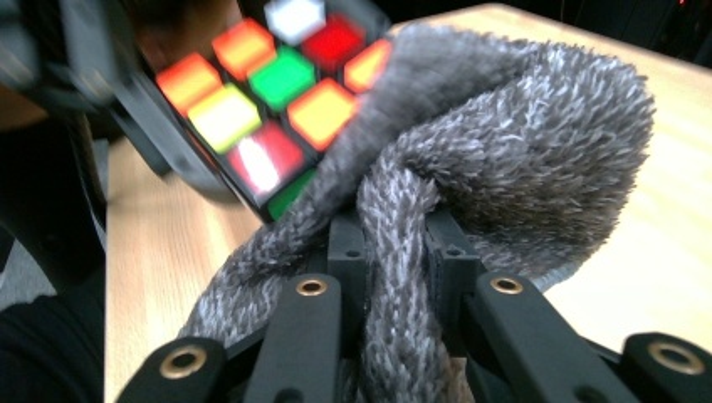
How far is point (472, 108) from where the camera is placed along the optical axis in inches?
3.22

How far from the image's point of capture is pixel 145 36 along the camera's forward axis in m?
0.149

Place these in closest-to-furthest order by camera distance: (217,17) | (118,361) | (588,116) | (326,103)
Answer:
(588,116) → (326,103) → (217,17) → (118,361)

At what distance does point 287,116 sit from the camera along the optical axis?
0.098 meters

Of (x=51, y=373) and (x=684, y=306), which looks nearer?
(x=684, y=306)

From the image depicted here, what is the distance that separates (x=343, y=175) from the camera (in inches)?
3.30

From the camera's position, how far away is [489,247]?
0.314 feet

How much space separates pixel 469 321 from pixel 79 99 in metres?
0.125

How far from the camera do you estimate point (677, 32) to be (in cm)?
131.2

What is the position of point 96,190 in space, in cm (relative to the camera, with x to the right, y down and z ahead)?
(-19.0, -0.8, 26.6)

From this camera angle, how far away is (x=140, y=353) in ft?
0.638

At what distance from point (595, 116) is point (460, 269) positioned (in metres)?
0.044

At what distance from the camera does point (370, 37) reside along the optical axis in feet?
0.341

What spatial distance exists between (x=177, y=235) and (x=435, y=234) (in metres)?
0.229

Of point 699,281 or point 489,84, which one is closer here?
point 489,84

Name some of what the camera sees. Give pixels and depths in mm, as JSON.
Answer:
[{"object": "fuzzy grey cloth", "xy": [502, 143], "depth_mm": 77}, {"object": "scrambled puzzle cube", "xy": [282, 89], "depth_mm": 97}]

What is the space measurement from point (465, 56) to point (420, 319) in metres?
0.057

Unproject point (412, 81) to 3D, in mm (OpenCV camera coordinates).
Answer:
(13, -26, 81)
